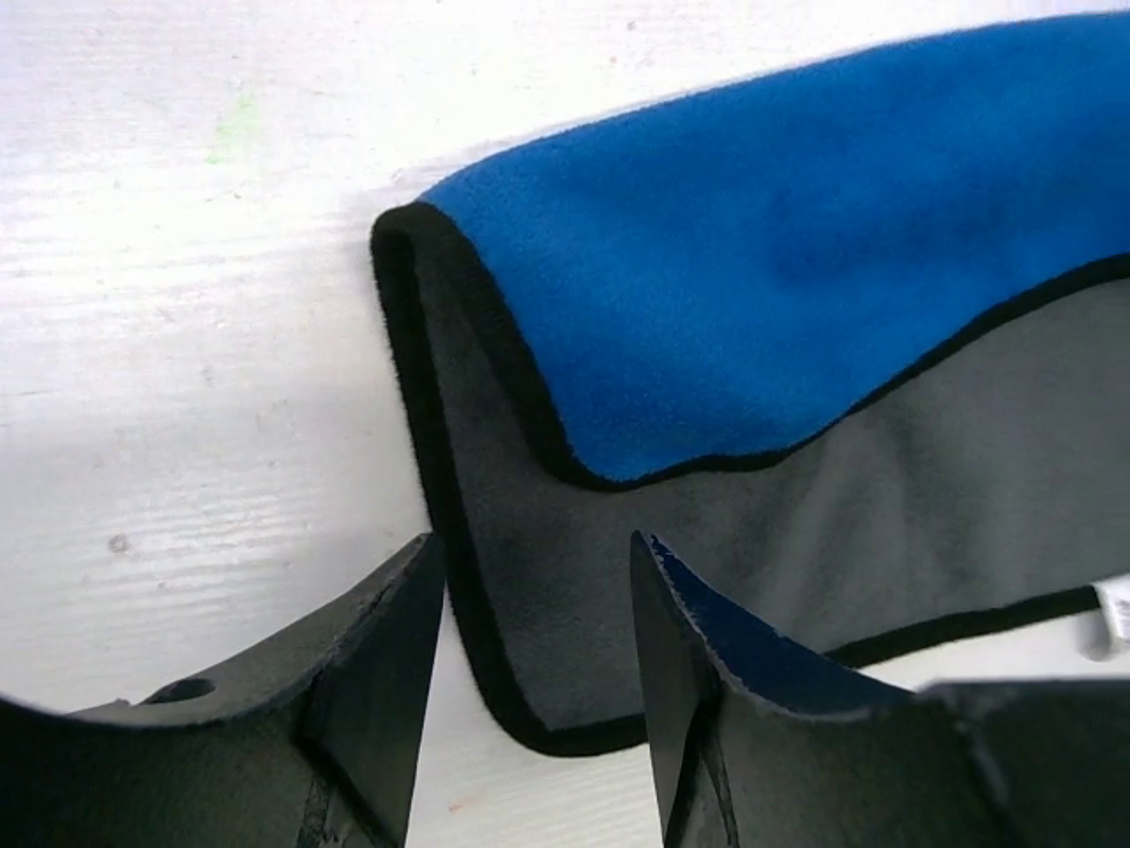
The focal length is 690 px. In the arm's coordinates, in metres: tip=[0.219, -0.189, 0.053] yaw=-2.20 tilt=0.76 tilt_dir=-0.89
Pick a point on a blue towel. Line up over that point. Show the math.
Blue towel: at (719, 264)
Where the gripper would land: (506, 502)
Offset right in the picture ≈ 0.053 m
Offset up in the picture ≈ 0.065 m
Picture right, in the arm's axes = (cos(yaw), sin(yaw)) = (cos(-2.20), sin(-2.20)) = (-0.589, -0.808)
Picture up, in the arm's axes = (-sin(yaw), cos(yaw)) = (0.808, -0.589)
Move = offset right * picture right + offset up * picture up = 0.053 * (-0.589, -0.808) + 0.065 * (0.808, -0.589) = (0.021, -0.081) m
New position = tip + move = (0.219, -0.189) + (0.021, -0.081) = (0.240, -0.270) m
Distance to move = sqrt(0.021^2 + (-0.081)^2) = 0.084 m
Lined up before moving (within 0.02 m)? 0.084 >= 0.02, so no
